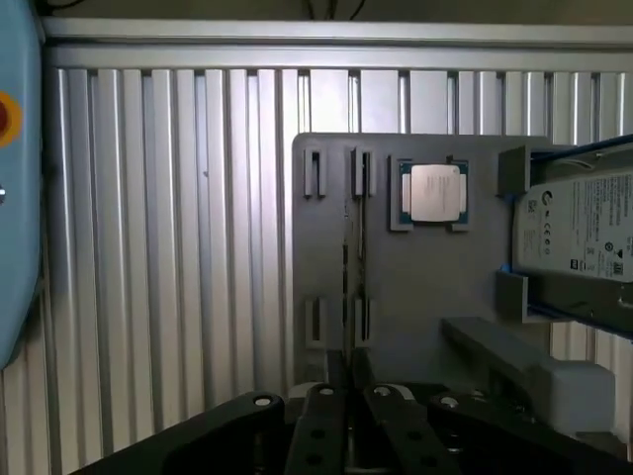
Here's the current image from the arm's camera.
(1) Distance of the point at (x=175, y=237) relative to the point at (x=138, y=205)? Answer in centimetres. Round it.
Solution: 4
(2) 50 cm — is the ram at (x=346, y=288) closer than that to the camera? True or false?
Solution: true
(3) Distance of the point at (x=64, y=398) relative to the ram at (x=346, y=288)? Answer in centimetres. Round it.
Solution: 23
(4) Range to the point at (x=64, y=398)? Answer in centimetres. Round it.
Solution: 30
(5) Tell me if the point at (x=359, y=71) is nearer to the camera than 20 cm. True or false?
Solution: false
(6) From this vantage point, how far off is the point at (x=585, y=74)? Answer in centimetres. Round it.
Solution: 32
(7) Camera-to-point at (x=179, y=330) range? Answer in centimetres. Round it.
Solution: 30
